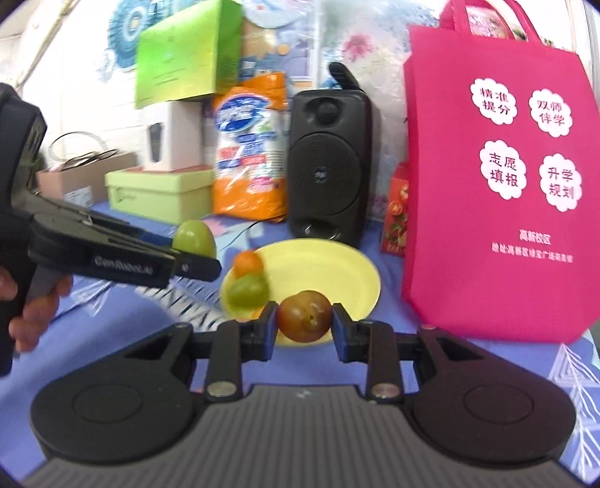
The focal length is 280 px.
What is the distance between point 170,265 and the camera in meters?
0.140

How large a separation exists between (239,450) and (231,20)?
0.597 metres

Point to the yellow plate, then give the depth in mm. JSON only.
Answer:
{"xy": [337, 262], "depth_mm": 369}

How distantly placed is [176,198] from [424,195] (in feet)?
1.319

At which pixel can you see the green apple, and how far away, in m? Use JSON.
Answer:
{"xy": [195, 237], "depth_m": 0.200}

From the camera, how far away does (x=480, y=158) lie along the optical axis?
10.02 inches

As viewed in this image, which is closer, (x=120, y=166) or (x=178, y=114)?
(x=178, y=114)

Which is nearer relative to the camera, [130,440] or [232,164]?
[130,440]

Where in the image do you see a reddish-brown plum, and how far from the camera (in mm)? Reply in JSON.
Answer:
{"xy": [305, 316], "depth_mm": 121}

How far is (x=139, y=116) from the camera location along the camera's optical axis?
0.640 metres

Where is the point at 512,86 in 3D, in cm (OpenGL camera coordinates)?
(27.8, 20.3, -24.5)

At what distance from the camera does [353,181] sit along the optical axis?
364mm

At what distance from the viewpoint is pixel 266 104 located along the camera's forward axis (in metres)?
0.451

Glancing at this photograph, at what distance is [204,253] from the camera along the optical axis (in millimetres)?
200

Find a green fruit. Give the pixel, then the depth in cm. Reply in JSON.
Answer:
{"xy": [247, 288], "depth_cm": 29.3}

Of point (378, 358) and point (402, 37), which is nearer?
point (378, 358)

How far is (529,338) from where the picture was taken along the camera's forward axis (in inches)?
8.67

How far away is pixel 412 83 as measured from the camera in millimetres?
296

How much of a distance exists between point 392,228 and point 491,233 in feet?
0.505

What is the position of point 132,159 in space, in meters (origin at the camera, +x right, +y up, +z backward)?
(-0.495, 0.236, -0.684)

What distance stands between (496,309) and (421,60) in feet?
1.024
